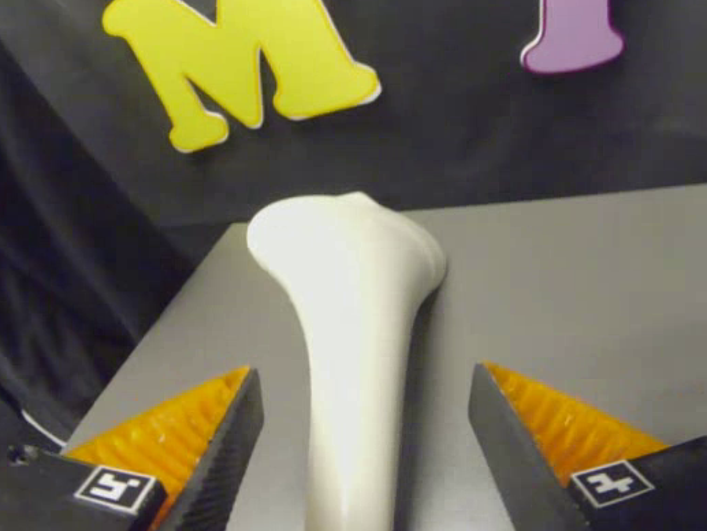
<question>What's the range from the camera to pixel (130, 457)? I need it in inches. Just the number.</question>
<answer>3.7</answer>
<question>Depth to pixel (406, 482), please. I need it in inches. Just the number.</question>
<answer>7.2</answer>
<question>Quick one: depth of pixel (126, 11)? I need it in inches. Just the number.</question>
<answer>18.5</answer>
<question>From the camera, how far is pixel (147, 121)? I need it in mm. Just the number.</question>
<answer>613</answer>
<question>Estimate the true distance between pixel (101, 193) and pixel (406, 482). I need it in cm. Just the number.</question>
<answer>27.4</answer>
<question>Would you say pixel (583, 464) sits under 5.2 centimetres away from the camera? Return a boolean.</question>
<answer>False</answer>
